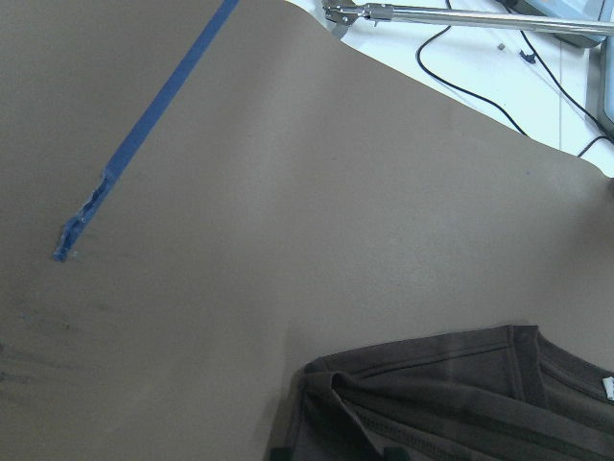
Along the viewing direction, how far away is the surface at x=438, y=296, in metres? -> Depth: 0.295 metres.
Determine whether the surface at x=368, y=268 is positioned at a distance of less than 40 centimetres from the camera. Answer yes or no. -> Yes
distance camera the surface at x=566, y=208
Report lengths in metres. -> Depth: 0.370 metres.
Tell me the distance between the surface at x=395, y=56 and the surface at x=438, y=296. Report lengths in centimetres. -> I get 36.9 centimetres.
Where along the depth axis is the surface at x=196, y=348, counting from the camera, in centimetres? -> I'd say 23.4 centimetres.
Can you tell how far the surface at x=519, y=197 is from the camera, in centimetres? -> 35.8 centimetres, roughly.
